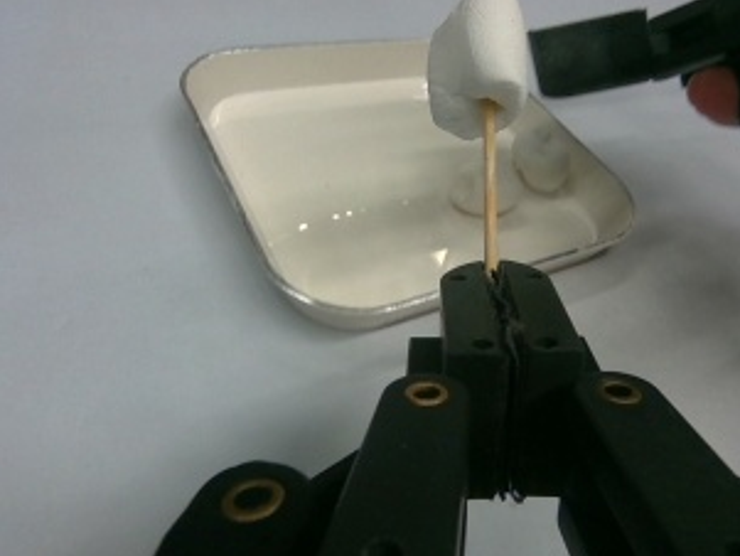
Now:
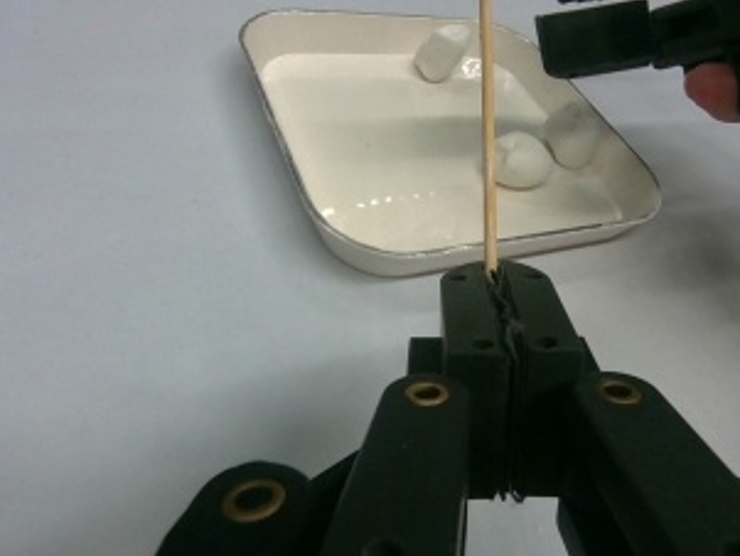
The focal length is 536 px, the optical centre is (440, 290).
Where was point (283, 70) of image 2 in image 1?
[232, 111]
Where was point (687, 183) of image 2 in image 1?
[661, 191]
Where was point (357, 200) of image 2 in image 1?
[320, 248]
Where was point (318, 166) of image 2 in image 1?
[275, 215]
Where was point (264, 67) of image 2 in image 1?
[210, 113]
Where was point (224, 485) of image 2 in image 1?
on the gripper
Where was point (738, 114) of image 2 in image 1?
moved
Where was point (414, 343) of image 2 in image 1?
on the gripper
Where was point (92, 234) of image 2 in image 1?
[31, 320]
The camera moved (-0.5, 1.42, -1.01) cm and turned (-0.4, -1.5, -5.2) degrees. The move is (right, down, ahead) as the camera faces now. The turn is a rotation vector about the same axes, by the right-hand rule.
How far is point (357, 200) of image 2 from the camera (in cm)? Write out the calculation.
In image 1: (320, 248)
Lens distortion: small
With the camera's turn undone = (320, 248) rotated by (0.4, 1.5, 5.2) degrees = (339, 234)
Parallax in y = 234 - 200 = 34 px
Pixels from centre = 234 - 290 = -56 px
Depth = (focal length * move down - pixels from centre * move ahead) / parallax = (536 * 1.42 - (-56) * (-1.01)) / 34 = (761.12 - 56.56) / 34 = 704.56 / 34 = 20.7 cm
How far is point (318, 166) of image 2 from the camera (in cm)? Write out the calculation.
In image 1: (275, 215)
Lens distortion: small
With the camera's turn undone = (275, 215) rotated by (0.4, 1.5, 5.2) degrees = (298, 198)
Parallax in y = 198 - 166 = 32 px
Pixels from centre = 198 - 290 = -92 px
Depth = (focal length * move down - pixels from centre * move ahead) / parallax = (536 * 1.42 - (-92) * (-1.01)) / 32 = (761.12 - 92.92) / 32 = 668.2 / 32 = 20.9 cm
